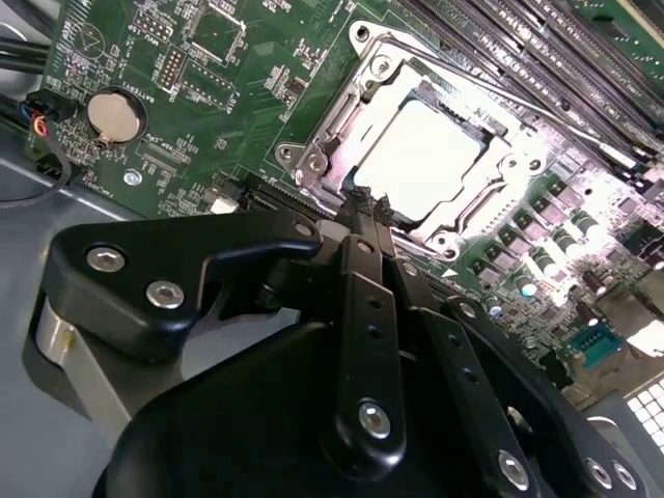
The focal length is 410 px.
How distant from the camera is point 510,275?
0.213m

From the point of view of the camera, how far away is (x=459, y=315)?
4.43 inches

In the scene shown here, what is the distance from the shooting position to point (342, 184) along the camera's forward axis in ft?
0.585

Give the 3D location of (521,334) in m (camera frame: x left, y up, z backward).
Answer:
(-0.110, -0.051, -0.236)

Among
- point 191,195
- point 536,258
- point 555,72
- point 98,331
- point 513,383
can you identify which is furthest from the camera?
point 536,258

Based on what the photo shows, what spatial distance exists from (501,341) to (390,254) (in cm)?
4.0

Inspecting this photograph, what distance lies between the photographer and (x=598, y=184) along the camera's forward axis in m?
0.186

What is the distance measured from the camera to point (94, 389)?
68 mm

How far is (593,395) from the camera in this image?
8.86 inches

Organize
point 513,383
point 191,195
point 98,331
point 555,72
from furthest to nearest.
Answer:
point 191,195, point 555,72, point 513,383, point 98,331

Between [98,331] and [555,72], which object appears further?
[555,72]

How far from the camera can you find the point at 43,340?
0.076m

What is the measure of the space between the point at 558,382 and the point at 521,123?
0.149 m

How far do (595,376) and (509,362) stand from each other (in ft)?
0.561

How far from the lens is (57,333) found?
0.239ft

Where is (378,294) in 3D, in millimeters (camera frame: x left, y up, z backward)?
(-11, -11, -96)

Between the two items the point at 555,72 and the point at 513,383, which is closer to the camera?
the point at 513,383

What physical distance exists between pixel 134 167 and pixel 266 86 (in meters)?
0.069

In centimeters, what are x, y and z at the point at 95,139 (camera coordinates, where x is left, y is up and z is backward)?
(9.9, 4.5, -17.2)

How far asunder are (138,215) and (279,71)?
95mm

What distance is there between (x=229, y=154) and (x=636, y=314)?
210 mm

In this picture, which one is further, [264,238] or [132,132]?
[132,132]

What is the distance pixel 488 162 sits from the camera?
0.568ft
